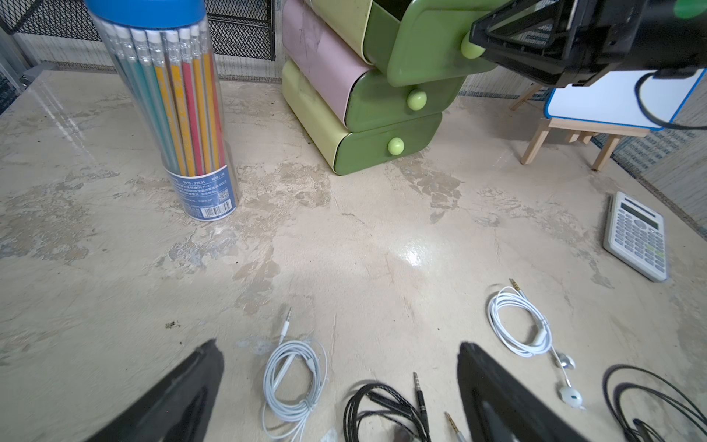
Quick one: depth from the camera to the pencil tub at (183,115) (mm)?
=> The depth is 195 millimeters.
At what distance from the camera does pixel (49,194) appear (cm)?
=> 27.6 centimeters.
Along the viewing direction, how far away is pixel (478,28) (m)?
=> 0.215 meters.
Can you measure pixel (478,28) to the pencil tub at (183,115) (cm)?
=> Around 25.7 centimeters, point to point.
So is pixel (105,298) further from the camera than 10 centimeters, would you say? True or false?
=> True.
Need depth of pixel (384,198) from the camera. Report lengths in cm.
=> About 36.6 centimeters.
